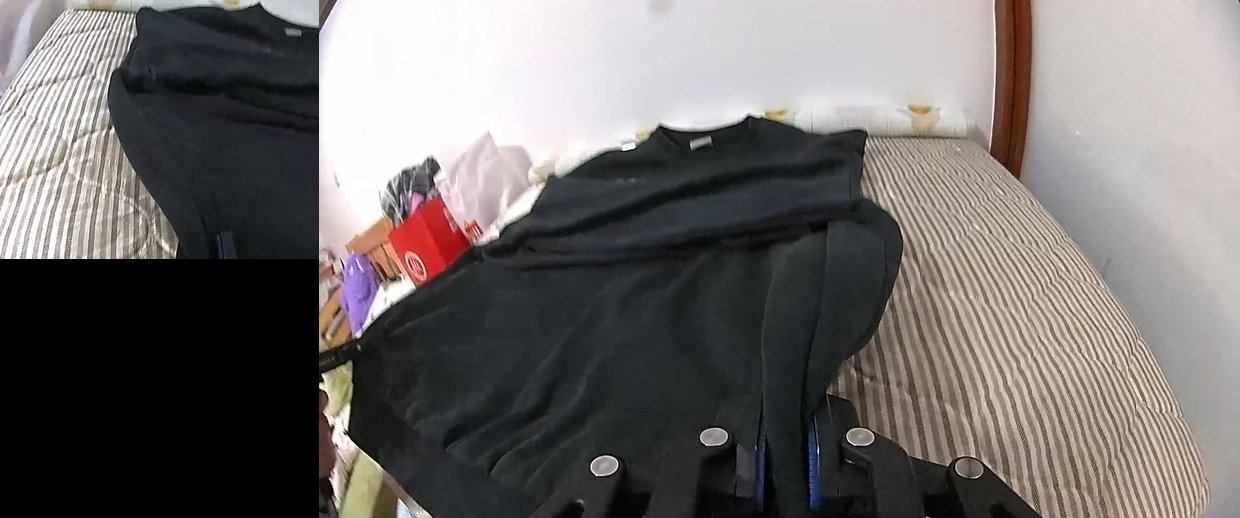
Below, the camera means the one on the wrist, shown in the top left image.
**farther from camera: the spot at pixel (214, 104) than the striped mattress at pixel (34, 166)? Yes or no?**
Yes.

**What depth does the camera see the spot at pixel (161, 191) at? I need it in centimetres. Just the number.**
15.3

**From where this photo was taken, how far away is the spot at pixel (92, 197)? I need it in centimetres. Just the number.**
22.9

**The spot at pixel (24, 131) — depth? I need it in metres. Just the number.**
0.279

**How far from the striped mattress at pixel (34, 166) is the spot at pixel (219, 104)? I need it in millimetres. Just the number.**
181

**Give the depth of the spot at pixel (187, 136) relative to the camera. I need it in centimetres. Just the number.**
24.4

